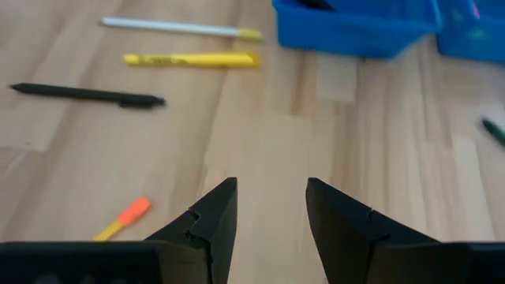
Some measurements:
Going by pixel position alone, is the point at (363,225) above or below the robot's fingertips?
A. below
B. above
A. below

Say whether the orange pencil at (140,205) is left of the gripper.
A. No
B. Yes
B. Yes

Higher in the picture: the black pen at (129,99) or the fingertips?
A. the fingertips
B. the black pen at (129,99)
B. the black pen at (129,99)

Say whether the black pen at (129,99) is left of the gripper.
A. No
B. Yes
B. Yes

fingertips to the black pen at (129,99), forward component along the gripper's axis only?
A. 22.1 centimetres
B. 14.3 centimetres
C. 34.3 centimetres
B. 14.3 centimetres

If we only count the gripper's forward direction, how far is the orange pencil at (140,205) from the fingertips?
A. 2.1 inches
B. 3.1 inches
B. 3.1 inches

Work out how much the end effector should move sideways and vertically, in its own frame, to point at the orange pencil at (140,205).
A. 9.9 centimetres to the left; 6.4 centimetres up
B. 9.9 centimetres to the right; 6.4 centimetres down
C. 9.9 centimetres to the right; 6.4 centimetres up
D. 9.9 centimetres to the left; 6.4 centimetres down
D. 9.9 centimetres to the left; 6.4 centimetres down

